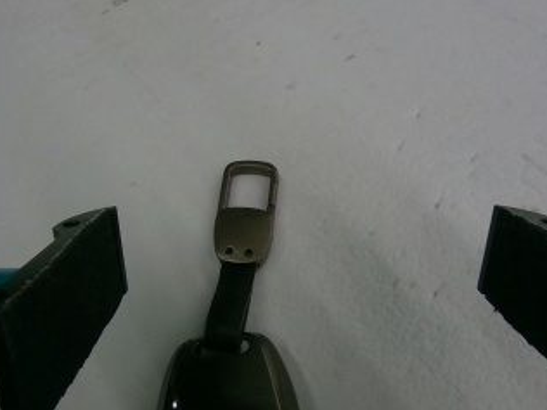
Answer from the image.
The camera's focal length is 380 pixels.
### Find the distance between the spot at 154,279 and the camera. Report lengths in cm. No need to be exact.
13 cm

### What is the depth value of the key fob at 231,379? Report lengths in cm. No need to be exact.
10 cm

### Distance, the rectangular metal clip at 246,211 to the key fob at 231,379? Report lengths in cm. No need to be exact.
6 cm

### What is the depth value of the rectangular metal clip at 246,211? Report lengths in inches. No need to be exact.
5 in

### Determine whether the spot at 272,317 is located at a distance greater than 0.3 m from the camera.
no

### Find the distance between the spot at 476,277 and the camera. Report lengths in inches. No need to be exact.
5 in

